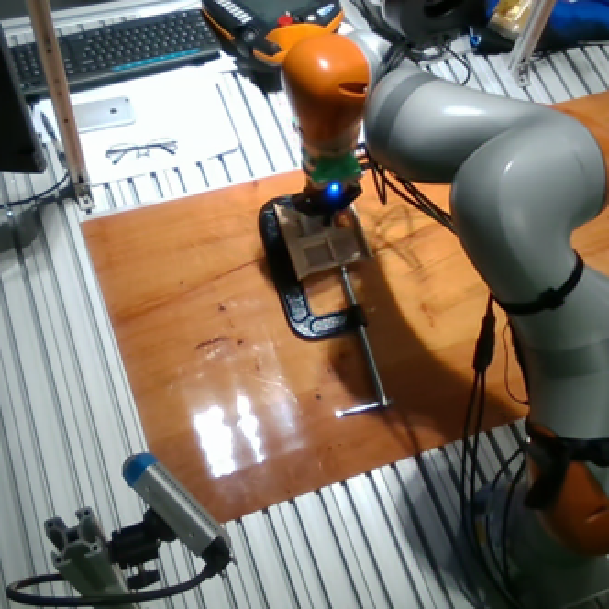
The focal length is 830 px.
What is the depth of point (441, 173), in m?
1.032
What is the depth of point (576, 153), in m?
0.887
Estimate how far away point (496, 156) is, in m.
0.890
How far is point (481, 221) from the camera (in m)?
0.884
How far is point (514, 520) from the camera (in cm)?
117.1
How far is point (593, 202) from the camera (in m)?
0.906
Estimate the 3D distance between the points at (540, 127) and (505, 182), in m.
0.095
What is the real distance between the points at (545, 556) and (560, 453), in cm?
13.9
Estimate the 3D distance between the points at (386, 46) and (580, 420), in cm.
58.8
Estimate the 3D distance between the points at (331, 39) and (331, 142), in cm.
15.7
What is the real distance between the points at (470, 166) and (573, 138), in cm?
11.2
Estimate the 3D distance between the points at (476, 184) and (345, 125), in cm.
37.2
